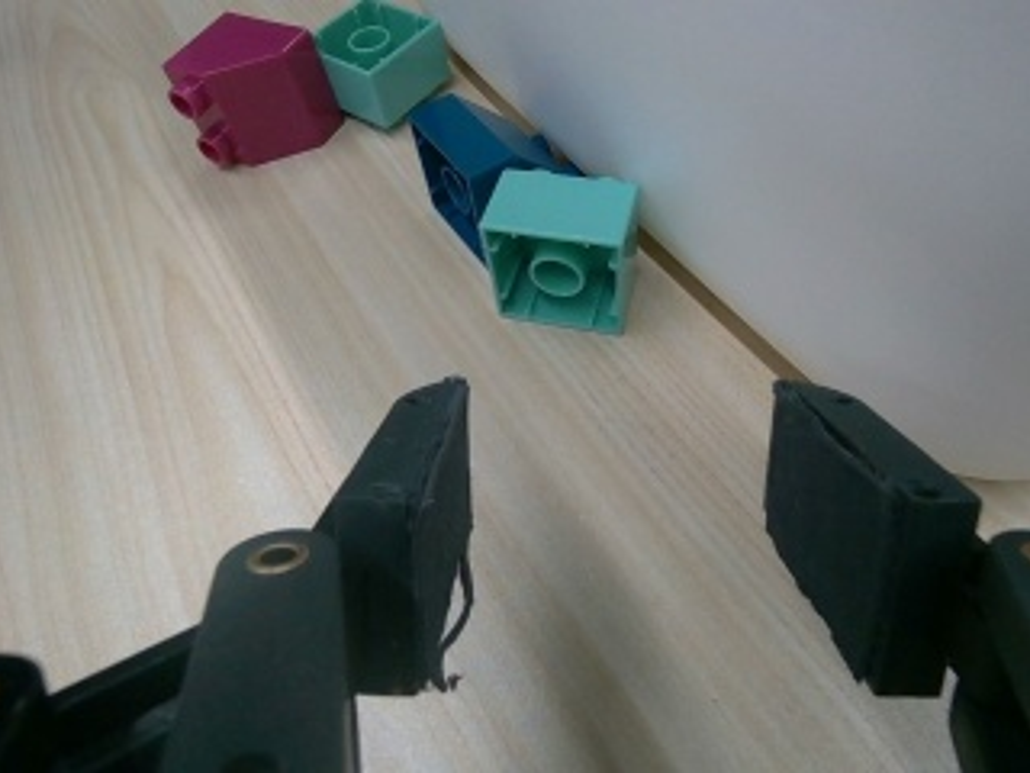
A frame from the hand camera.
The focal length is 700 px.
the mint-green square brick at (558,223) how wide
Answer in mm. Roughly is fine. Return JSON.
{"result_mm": 33}

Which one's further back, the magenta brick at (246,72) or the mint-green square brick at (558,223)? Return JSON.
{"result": "magenta brick"}

